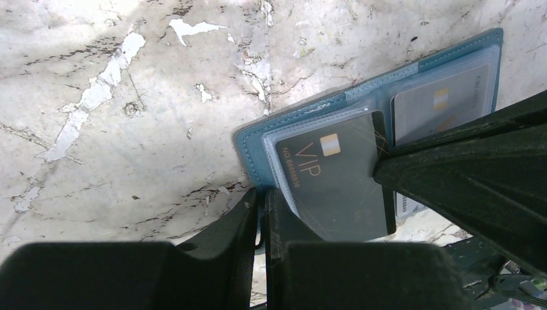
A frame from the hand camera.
For this photo, is the spot at pixel x=39, y=57 or the spot at pixel x=533, y=88 closer to the camera?
spot at pixel x=39, y=57
The spot at pixel x=253, y=254 is how far from the camera, in cm? No need to be exact.
11
Is the spot at pixel x=406, y=202 more in the foreground than the spot at pixel x=88, y=124? Yes or no?
no
how far away is the spot at pixel x=171, y=32 from the camera in this shot
In cm, please. No need to be exact.
11
how far away is the spot at pixel x=33, y=25 from the camera in this shot
In cm, please. No need to be exact.
9
What's the straight distance from the spot at pixel x=88, y=124 over to the spot at pixel x=406, y=202, in cm? No need to be exact.
18
